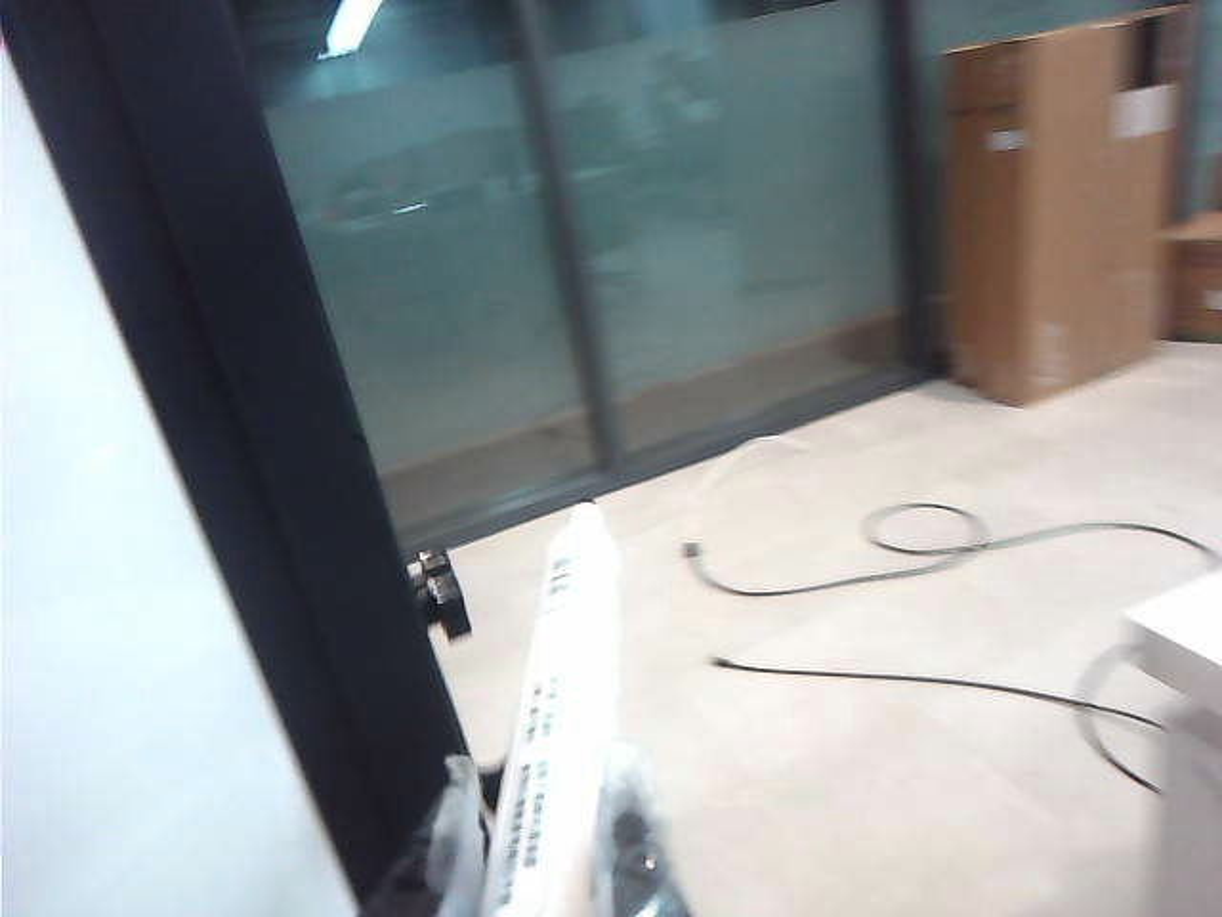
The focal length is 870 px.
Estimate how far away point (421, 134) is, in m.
1.97
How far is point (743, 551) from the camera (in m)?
2.03
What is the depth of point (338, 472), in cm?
17.3
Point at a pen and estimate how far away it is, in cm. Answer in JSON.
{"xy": [558, 705], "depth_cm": 11.7}
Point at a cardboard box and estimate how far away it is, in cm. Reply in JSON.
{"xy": [1060, 201], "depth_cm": 230.2}
